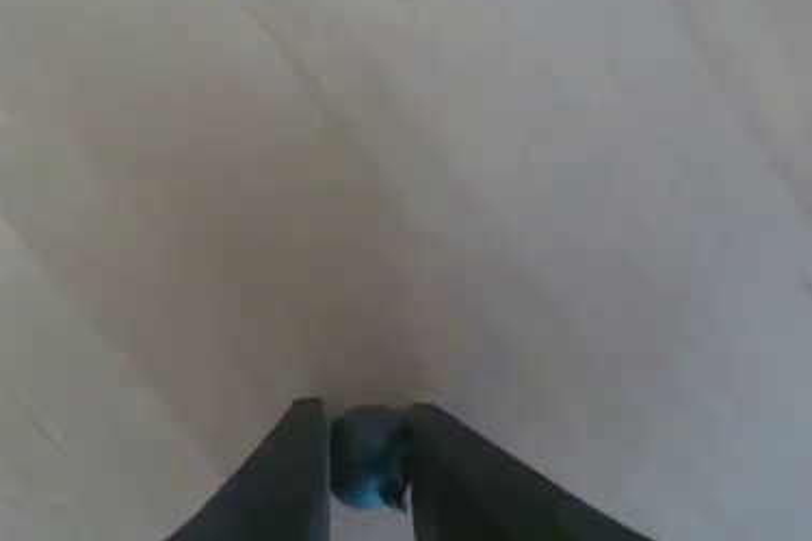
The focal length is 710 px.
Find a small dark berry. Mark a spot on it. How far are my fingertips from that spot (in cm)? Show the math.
Where the fingertips would meet: at (374, 443), depth ≈ 10.9 cm
Small dark berry: at (369, 457), depth ≈ 9.8 cm
Forward = object depth - fingertip depth = 9.8 - 10.9 = -1.1 cm
Right of the fingertips ≈ -0.2 cm
Down from the fingertips ≈ 0.0 cm
Total distance = √(forward² + right² + down²) = √((-1.1)² + (-0.2)² + 0.0²) = 1.1 cm
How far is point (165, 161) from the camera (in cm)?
9.3
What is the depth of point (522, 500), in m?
0.072
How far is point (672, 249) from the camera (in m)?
0.095
